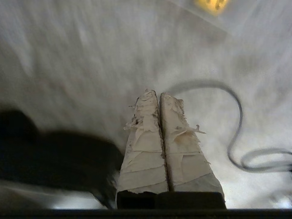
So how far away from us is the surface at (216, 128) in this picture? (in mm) ~567 millimetres
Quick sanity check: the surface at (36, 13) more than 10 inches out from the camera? Yes
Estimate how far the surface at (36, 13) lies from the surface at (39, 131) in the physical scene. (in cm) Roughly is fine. ~29 centimetres
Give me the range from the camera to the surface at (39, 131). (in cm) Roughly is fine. ~51 centimetres
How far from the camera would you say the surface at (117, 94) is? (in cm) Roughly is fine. ~47 centimetres
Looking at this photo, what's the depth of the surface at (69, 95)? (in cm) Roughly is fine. ~46 centimetres
